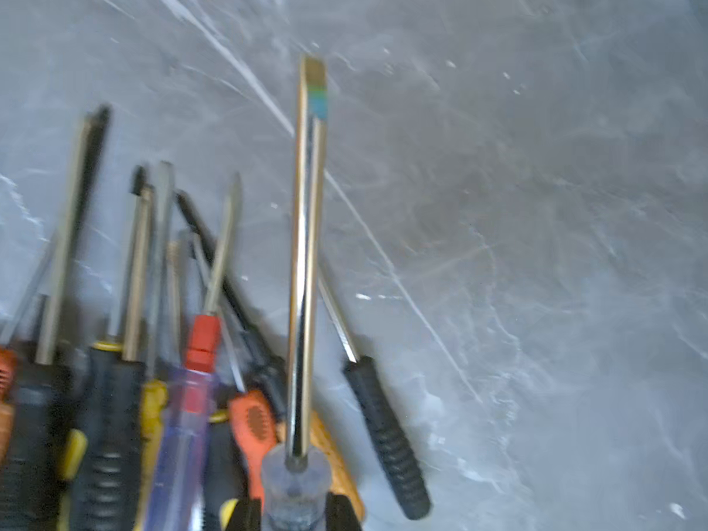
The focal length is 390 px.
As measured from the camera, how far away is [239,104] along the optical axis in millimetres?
183

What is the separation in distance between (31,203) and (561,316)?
0.871 feet

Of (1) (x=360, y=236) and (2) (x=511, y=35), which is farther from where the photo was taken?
(2) (x=511, y=35)

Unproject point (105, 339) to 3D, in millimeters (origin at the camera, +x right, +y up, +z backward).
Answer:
(-112, -31, -160)

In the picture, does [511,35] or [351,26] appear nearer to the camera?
[351,26]

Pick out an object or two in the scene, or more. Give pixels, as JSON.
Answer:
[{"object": "clear-handled screwdriver", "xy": [303, 256]}]

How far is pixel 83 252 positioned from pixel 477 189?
0.19 meters

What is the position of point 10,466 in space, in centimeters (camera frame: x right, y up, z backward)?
(-12.7, -7.0, -12.0)

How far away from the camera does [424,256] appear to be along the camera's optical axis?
209 mm

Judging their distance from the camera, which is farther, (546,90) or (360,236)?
(546,90)

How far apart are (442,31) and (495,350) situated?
15.1 cm

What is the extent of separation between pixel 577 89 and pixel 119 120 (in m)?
0.23

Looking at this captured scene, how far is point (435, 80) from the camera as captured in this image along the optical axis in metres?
0.21

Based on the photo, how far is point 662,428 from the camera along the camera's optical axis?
246 millimetres

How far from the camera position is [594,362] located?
9.24 inches

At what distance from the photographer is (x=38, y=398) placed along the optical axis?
129 mm

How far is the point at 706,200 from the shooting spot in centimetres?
25.5

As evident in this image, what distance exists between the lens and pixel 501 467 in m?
0.22
